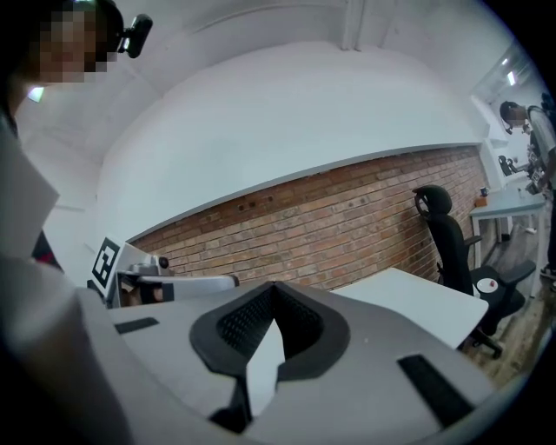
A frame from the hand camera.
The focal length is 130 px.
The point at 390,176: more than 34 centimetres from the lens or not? Yes.
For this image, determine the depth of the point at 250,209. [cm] 79.3 centimetres.
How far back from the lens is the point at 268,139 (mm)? 660 millimetres.
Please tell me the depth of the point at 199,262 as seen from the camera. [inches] 32.1 inches.
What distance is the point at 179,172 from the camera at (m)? 0.722 metres.
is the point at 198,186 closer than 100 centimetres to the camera Yes.
